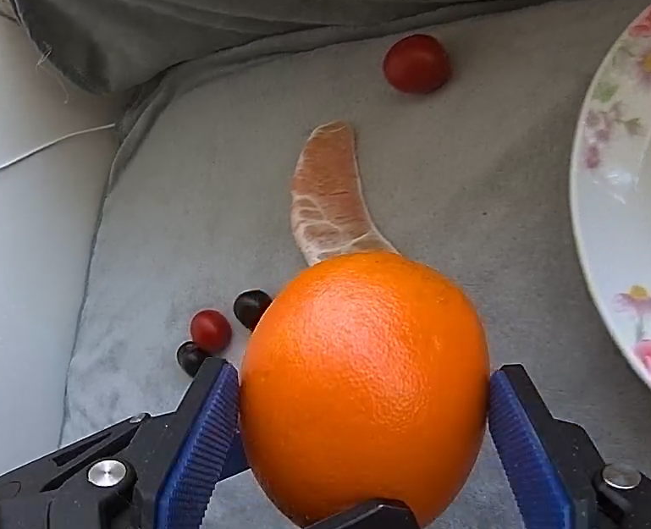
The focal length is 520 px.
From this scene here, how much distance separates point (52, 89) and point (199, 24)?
0.192m

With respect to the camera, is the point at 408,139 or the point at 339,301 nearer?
the point at 339,301

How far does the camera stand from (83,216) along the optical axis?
1.539 feet

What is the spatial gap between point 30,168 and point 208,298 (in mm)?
247

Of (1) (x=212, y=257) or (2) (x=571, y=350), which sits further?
(1) (x=212, y=257)

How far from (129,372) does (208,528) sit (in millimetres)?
144

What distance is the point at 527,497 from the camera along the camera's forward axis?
0.274ft

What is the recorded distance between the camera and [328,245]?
0.246 meters

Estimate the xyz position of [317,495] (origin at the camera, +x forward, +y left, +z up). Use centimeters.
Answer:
(10.6, 0.2, -5.0)

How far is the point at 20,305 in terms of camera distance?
1.398 feet

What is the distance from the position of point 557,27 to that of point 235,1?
0.186m

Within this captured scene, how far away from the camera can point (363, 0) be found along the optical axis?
26.9 centimetres

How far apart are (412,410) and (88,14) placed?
0.387m

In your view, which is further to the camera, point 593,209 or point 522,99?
point 522,99

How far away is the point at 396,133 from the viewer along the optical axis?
0.262 m

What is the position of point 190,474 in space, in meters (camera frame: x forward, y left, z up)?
(0.086, 0.024, -0.037)

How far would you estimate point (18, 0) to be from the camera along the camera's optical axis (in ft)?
1.025

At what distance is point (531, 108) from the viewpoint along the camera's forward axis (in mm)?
212

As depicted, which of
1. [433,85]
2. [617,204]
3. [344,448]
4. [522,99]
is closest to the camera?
[344,448]

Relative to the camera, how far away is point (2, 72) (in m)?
0.391

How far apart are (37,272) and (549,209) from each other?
0.435 m

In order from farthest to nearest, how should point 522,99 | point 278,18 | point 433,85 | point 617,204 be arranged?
point 278,18, point 433,85, point 522,99, point 617,204

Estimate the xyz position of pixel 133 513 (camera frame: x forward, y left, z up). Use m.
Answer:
(0.073, 0.031, -0.040)
